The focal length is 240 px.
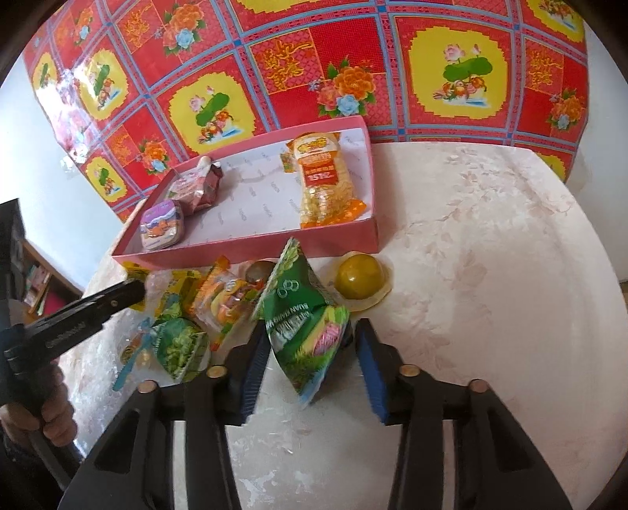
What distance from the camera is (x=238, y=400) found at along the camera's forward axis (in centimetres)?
6.6

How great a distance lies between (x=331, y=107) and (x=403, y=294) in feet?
0.685

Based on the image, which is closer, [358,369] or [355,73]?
[358,369]

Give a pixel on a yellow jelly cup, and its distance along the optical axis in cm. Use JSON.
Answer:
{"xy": [363, 281], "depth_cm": 12.8}

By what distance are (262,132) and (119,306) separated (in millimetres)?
242

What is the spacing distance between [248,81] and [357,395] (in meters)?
0.294

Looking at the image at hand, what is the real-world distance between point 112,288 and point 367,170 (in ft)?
0.808

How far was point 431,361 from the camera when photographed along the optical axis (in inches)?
4.14

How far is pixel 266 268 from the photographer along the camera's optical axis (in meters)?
0.151

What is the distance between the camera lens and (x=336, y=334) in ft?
0.322

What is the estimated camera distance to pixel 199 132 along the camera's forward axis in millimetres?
255

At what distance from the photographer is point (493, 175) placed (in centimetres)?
16.5

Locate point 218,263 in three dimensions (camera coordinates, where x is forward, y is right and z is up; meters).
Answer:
(0.154, -0.065, 0.000)

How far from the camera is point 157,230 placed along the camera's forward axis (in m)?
0.211

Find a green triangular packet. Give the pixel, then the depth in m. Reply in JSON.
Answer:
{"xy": [302, 314], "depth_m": 0.104}

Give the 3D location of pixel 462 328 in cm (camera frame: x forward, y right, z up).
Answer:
(10.9, 7.9, -3.5)

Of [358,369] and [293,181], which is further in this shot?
[293,181]

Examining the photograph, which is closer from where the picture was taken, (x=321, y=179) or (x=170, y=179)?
(x=321, y=179)

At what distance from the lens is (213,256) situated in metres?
0.171
